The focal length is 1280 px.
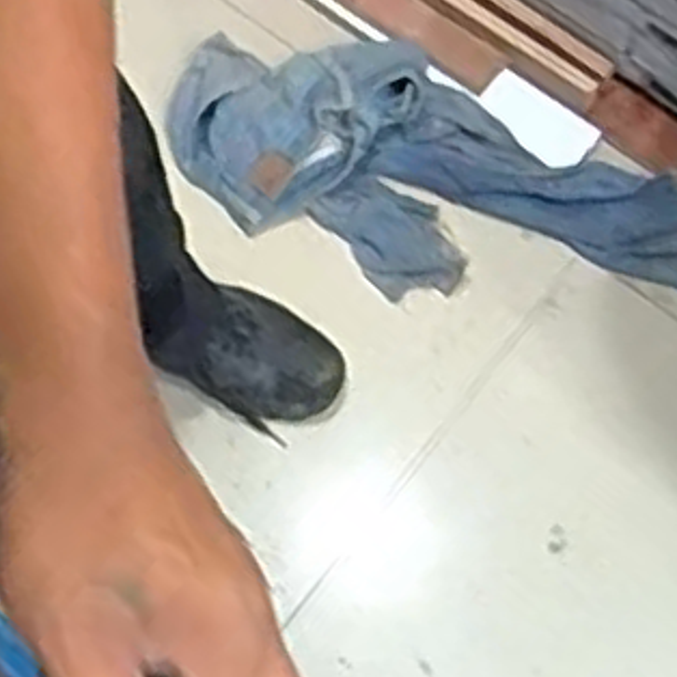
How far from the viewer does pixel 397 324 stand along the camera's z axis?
1313 millimetres

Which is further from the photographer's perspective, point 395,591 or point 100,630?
point 395,591

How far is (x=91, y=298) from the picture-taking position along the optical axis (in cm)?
37.0

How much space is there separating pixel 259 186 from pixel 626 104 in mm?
399

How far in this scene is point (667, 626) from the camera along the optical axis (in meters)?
1.197

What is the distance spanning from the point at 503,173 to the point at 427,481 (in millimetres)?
328

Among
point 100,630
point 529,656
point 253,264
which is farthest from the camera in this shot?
point 253,264

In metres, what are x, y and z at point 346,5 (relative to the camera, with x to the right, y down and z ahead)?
(0.007, -0.375, 1.413)

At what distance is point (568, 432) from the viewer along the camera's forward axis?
1.266 m

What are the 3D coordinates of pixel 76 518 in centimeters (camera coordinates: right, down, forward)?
(-7.2, 4.9, 36.8)

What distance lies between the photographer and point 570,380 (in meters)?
1.281

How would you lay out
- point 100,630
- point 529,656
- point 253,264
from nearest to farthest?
point 100,630 → point 529,656 → point 253,264

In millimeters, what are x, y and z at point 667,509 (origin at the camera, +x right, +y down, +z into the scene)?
(316, 164, 1232)

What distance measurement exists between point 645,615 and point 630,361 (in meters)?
0.247

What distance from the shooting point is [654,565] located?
1.217m

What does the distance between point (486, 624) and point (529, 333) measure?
0.938ft

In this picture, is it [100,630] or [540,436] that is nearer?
[100,630]

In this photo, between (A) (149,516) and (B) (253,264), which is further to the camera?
(B) (253,264)

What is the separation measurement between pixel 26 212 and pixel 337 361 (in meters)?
0.881

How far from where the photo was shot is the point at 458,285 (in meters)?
1.313

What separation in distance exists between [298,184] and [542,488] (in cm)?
39.5

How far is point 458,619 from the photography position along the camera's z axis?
1.216m

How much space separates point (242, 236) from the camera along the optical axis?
1324mm
